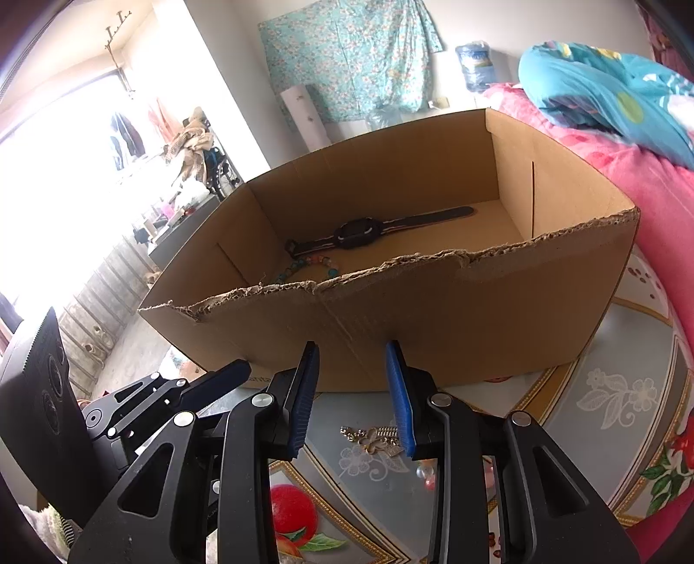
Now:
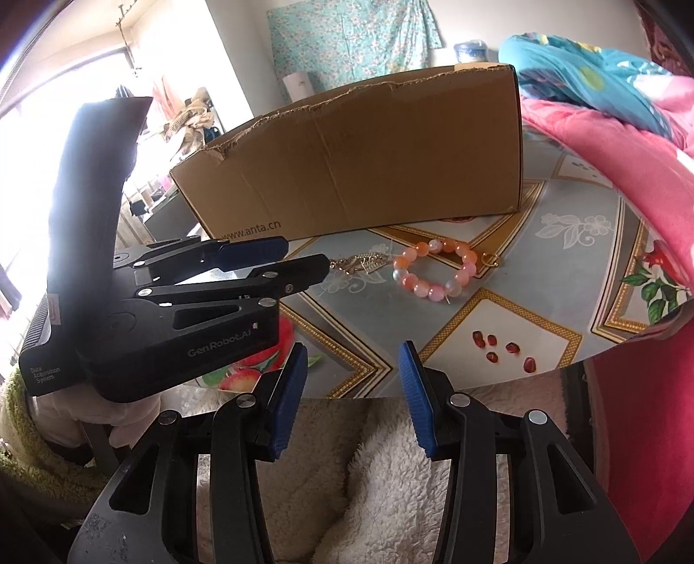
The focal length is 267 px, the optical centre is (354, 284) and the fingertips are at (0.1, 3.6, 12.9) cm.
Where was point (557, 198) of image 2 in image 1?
[610, 341]
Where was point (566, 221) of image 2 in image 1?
[613, 386]
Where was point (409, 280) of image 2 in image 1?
[432, 483]
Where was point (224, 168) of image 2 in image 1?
[202, 329]
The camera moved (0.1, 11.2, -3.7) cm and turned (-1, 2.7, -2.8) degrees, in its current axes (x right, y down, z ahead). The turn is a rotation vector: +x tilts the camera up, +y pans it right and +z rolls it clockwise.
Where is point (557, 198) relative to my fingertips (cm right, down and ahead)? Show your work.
In image 1: (610, 341)
Lens distortion: too large to triangulate
Depth ≈ 15.7 cm
Right of the camera ≈ 16.0 cm
Down from the camera ≈ -6.8 cm
From the fingertips = (right, down, depth) - fingertips = (16.0, -6.8, 15.7) - (0.1, 3.6, 12.9) = (15.9, -10.4, 2.8) cm
Is that point where the fingertips would close? no
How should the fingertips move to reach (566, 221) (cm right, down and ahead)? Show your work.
In image 1: (613, 386)
Lens distortion: too large to triangulate
Depth ≈ 14.0 cm
Right of the camera ≈ 14.9 cm
Down from the camera ≈ -4.4 cm
From the fingertips = (right, down, depth) - fingertips = (14.9, -4.4, 14.0) - (0.1, 3.6, 12.9) = (14.8, -8.0, 1.1) cm
Is that point where the fingertips would close? no
